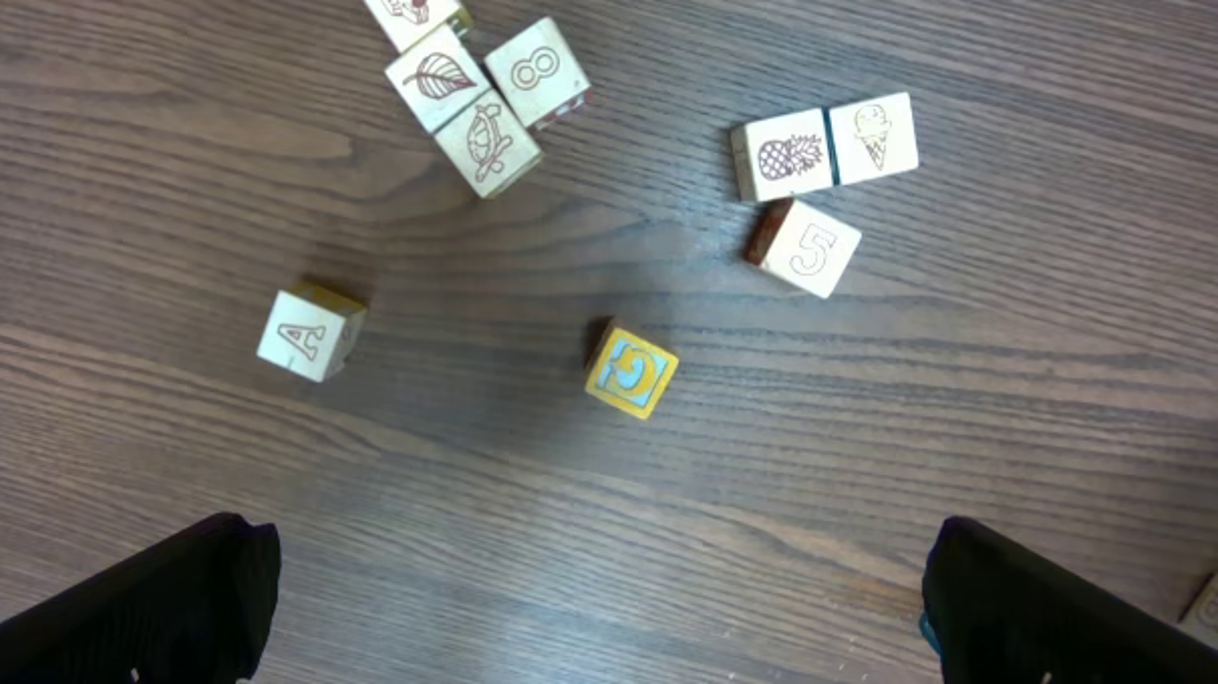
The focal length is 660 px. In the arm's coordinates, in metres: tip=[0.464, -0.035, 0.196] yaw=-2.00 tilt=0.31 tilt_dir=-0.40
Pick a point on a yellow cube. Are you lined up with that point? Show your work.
Yellow cube: at (635, 365)
Where the gripper would land: (578, 332)
Gap right in the image ≈ 0.023 m
Gap up in the image ≈ -0.008 m
Image right, in the arm's axes = (cos(yaw), sin(yaw)) = (cos(-2.00), sin(-2.00)) = (-0.416, -0.909)
Image up, in the arm's axes = (-sin(yaw), cos(yaw)) = (0.909, -0.416)
Move = gap right × image right + gap up × image up = 0.023 × (-0.416, -0.909) + (-0.008) × (0.909, -0.416) = (-0.017, -0.018) m
New position = tip + move = (0.464, -0.035) + (-0.017, -0.018) = (0.447, -0.053) m
Distance to move = √((-0.017)² + (-0.018)²) = 0.025 m
Lined up (within 0.02 m)? 0.025 ≥ 0.02, so no
